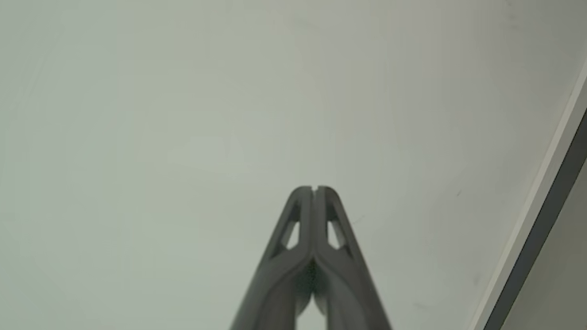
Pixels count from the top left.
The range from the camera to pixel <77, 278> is 73 centimetres.
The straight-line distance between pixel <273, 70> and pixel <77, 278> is 54 centimetres.
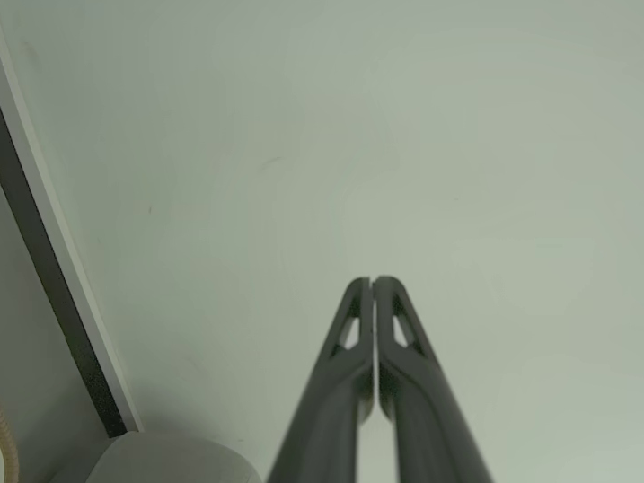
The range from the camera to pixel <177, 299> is 71 centimetres.
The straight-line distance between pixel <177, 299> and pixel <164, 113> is 29 centimetres.
